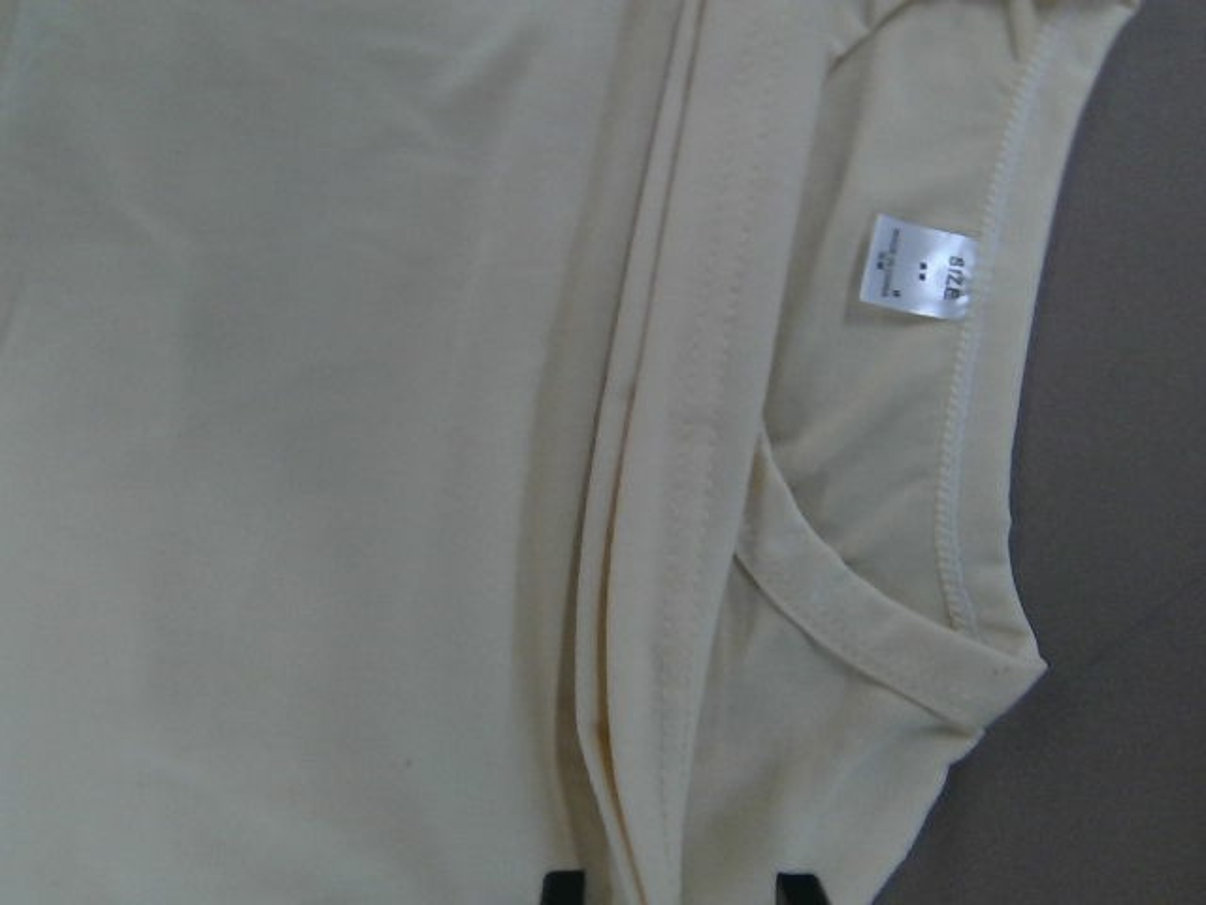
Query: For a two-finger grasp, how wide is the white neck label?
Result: Just about 2.5 cm.
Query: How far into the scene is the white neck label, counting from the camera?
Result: It's about 20.6 cm away.
